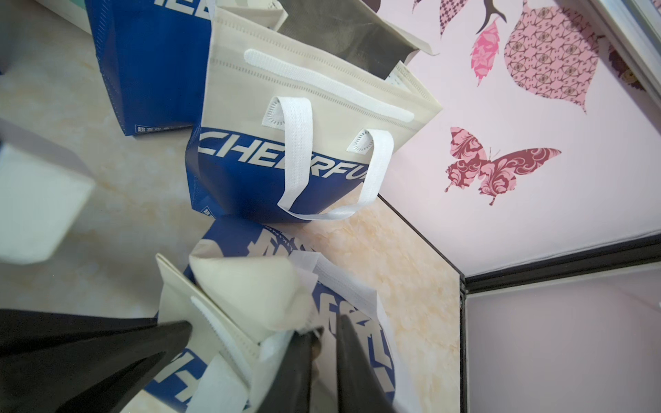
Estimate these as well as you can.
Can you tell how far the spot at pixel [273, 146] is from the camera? about 22.1 cm
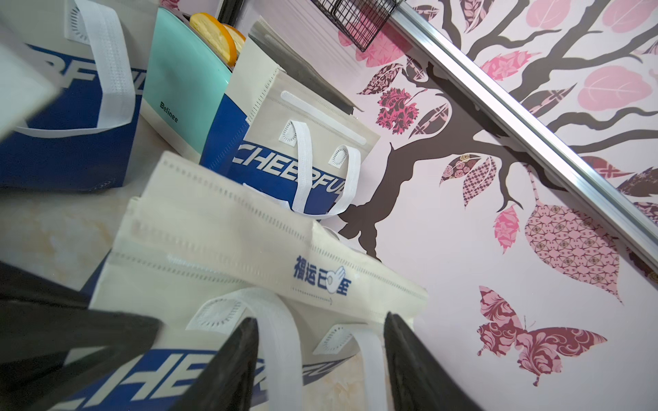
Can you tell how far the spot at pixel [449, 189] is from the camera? about 44.9 cm
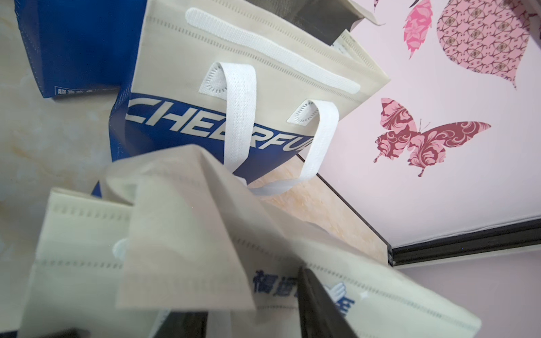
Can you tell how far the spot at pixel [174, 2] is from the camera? about 11.4 cm
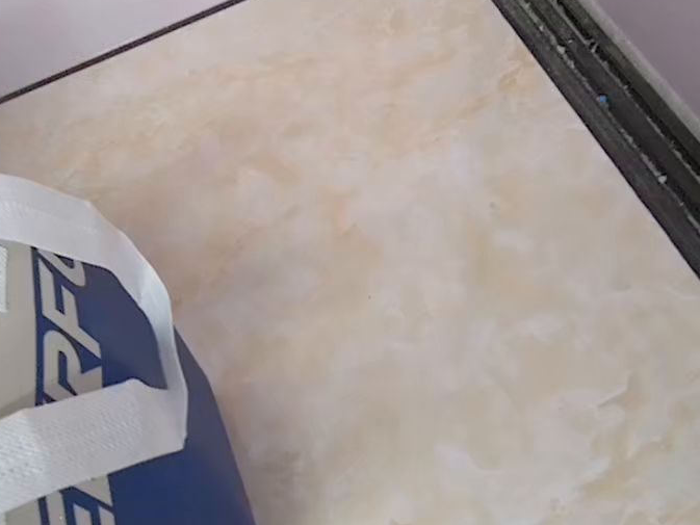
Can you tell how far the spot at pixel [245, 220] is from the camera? about 49.1 cm
